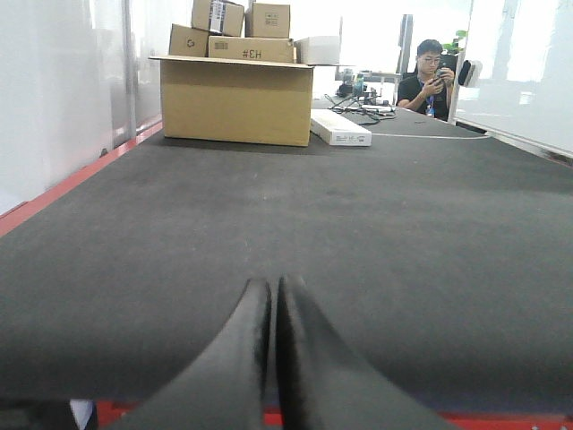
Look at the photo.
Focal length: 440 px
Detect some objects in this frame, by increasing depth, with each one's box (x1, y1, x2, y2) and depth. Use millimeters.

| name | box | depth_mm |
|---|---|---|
| white box | [295, 36, 340, 65] | 1214 |
| small cardboard box | [209, 36, 295, 63] | 1301 |
| large brown cardboard box | [151, 56, 313, 146] | 1321 |
| small cardboard box | [168, 24, 209, 57] | 1329 |
| small cardboard box | [245, 3, 290, 39] | 1367 |
| small cardboard box | [192, 0, 244, 37] | 1374 |
| white box | [311, 109, 372, 146] | 1446 |

